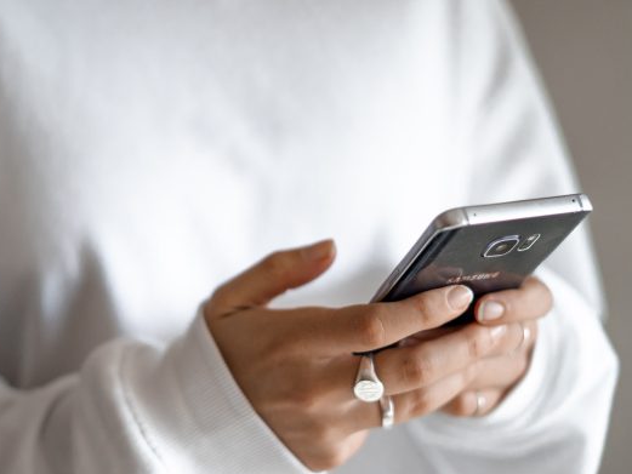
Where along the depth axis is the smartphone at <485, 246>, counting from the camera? Approx. 37.8 centimeters
